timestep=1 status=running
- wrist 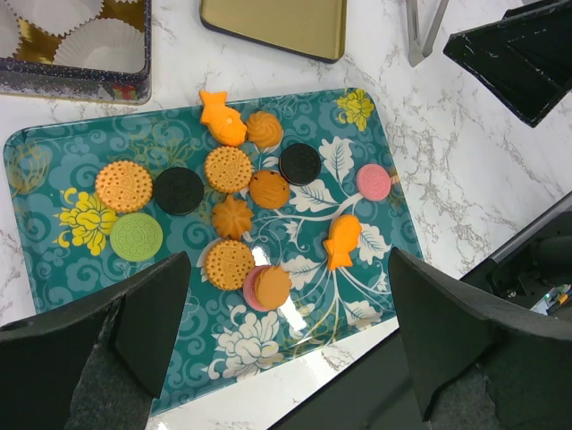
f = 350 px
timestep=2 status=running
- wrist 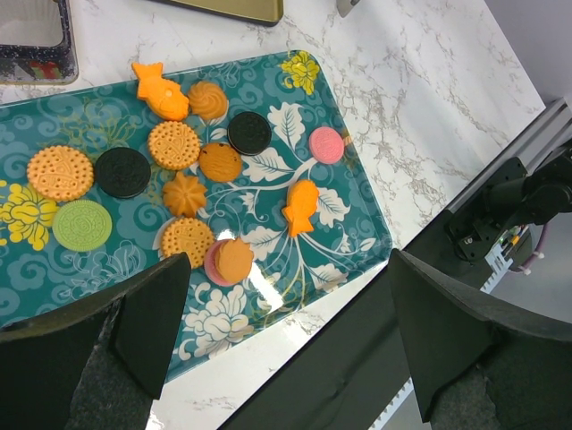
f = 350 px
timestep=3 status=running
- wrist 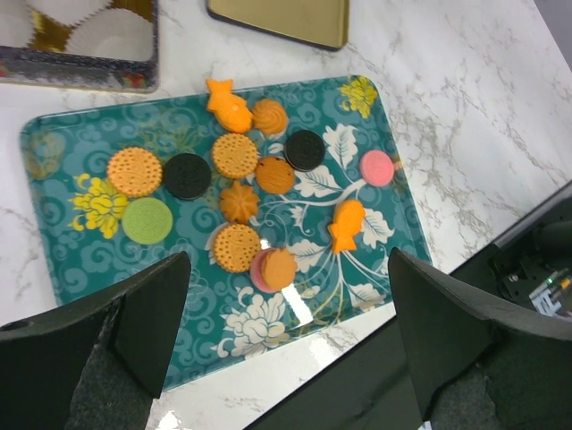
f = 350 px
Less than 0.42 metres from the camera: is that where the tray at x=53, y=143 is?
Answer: yes
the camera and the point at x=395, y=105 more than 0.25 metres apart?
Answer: yes
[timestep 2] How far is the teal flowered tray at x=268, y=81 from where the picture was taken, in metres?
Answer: 0.397 metres
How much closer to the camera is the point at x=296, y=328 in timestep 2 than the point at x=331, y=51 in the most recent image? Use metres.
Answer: 0.068 metres
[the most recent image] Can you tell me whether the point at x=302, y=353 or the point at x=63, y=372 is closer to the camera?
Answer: the point at x=63, y=372
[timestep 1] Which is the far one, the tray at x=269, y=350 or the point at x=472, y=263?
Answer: the point at x=472, y=263
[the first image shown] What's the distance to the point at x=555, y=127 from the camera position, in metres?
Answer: 0.552 metres
